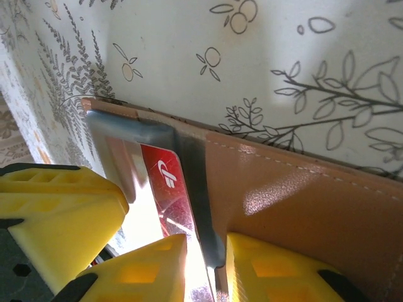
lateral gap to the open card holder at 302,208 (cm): right 2.6
